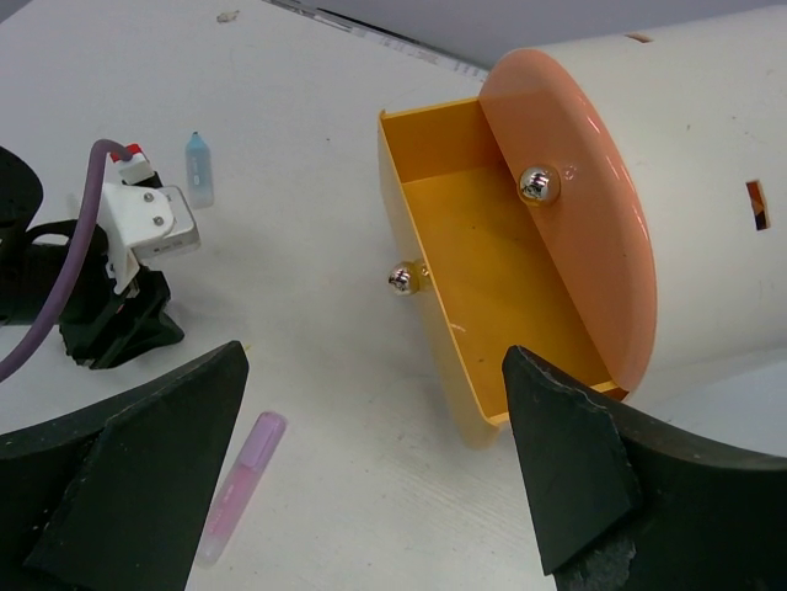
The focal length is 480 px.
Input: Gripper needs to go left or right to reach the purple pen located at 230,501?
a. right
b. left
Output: b.
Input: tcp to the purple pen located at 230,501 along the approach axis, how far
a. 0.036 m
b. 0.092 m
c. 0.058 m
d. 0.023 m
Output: a.
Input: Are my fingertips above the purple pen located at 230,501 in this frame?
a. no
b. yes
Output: b.
